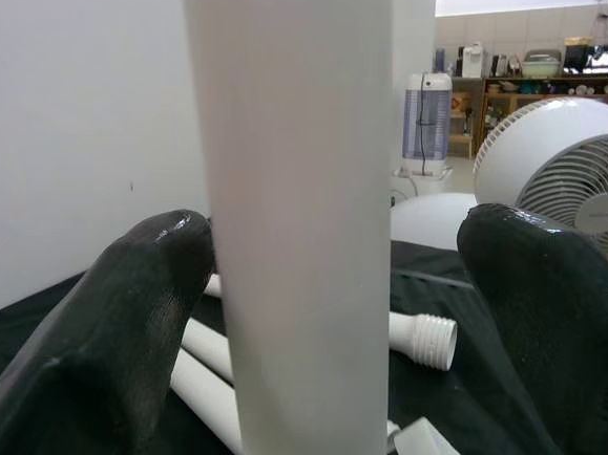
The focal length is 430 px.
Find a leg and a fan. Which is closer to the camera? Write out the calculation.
Leg: pixel (295, 215), depth ≈ 7.4 cm
Fan: pixel (558, 161), depth ≈ 47.9 cm
Comparison: 7.4 < 47.9
Answer: leg
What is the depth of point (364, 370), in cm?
8.5
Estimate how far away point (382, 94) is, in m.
0.075
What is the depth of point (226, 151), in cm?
7.4
